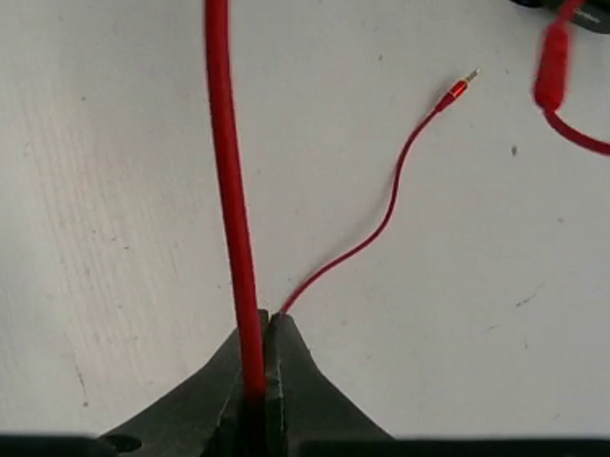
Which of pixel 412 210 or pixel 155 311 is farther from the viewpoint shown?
pixel 412 210

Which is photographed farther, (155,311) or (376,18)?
(376,18)

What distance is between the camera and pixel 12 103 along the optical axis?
0.974 feet

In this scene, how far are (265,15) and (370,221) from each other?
137 millimetres

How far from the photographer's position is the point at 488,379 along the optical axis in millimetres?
463

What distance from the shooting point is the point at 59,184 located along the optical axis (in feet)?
1.01

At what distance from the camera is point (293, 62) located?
368mm

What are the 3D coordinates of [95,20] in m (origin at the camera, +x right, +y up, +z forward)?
(-0.103, 0.102, 0.313)

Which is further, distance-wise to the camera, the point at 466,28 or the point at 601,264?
the point at 601,264

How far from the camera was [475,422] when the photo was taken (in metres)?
0.46

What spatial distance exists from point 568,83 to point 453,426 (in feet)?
0.88

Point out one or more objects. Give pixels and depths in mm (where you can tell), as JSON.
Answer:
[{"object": "cable", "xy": [230, 100]}, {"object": "plug", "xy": [457, 90], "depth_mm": 424}]

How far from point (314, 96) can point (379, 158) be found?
0.193ft

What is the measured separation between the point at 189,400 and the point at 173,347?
0.26 metres

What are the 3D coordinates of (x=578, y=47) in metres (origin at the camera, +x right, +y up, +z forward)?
(0.205, 0.135, 0.485)

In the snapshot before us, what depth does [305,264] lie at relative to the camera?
38.0 centimetres

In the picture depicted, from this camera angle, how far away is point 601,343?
0.53 metres

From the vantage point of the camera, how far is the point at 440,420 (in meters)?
0.44
